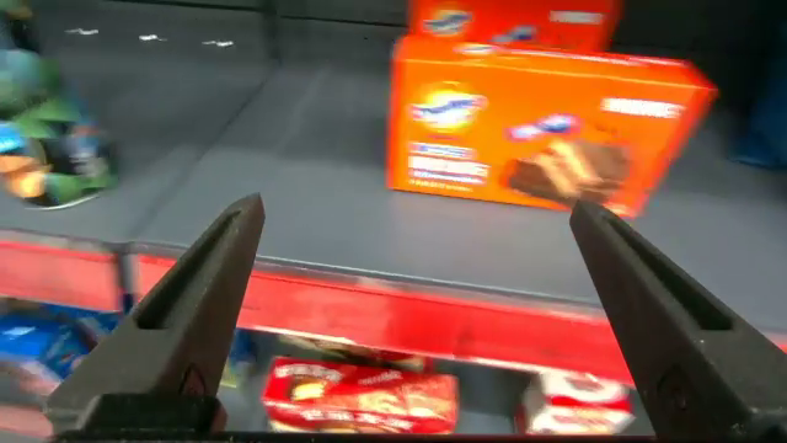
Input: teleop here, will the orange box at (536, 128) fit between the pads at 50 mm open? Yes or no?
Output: no
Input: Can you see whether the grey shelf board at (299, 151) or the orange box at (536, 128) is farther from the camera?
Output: Farther: the grey shelf board
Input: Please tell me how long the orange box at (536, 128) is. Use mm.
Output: It's about 188 mm long.
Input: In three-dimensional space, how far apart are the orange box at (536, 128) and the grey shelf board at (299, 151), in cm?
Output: It's about 19.6 cm.
